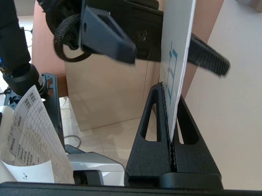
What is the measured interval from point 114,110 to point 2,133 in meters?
0.81

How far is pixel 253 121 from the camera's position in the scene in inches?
14.96

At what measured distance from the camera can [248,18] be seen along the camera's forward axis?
0.34m

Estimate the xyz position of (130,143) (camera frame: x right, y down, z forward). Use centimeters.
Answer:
(-0.4, 27.5, 103.5)

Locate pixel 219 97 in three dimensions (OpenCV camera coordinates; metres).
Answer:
(0.250, -0.001, 0.469)

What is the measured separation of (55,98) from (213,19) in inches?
19.59

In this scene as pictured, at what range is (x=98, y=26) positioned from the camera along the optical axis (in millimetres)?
142

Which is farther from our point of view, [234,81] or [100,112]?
[100,112]

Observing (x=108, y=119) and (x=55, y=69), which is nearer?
(x=55, y=69)

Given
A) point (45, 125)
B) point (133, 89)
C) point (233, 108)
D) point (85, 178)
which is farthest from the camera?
point (133, 89)

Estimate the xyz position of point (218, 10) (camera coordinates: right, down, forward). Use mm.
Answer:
(217, -218, 410)

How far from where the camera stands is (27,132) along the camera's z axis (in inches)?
11.12

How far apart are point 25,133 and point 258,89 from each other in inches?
17.61

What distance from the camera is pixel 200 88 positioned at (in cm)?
54.5

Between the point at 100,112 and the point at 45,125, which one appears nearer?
the point at 45,125

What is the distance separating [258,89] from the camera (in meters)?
0.35

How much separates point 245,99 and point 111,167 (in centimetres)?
54.4

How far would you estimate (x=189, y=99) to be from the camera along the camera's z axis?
2.053ft

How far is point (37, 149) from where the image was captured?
302 mm

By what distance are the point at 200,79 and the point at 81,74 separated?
0.50 metres

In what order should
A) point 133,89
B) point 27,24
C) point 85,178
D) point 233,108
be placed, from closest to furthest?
point 233,108
point 85,178
point 133,89
point 27,24

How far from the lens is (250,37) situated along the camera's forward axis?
34.0cm

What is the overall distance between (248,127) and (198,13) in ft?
1.32
